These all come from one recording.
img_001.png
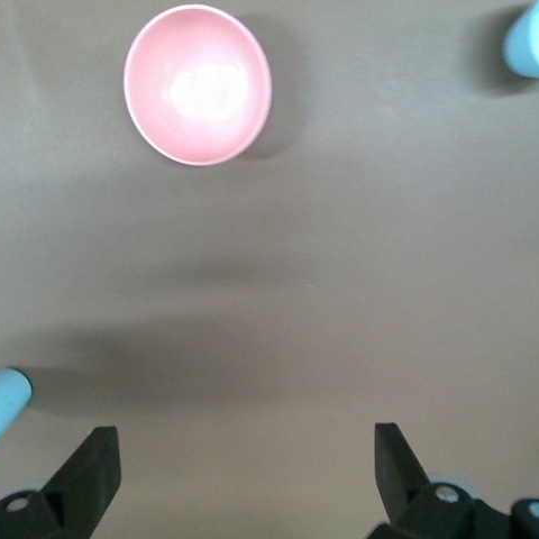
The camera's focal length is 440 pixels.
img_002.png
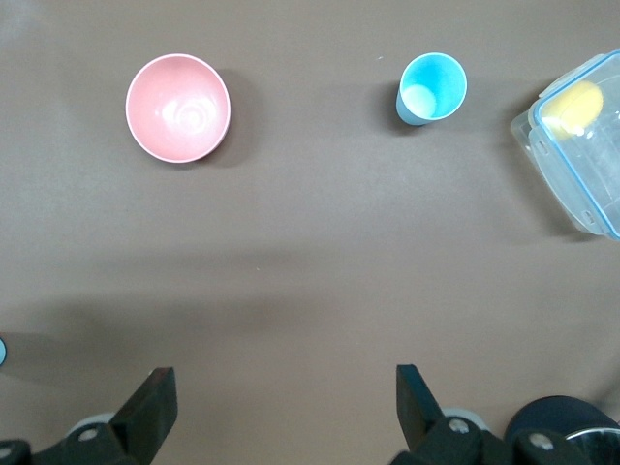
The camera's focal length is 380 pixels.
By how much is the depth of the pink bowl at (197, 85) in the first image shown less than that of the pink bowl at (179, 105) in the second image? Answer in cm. 8.0 centimetres
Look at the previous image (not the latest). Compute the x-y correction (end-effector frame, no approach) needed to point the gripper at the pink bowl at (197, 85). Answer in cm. left: 6.6 centimetres, up: 21.0 centimetres
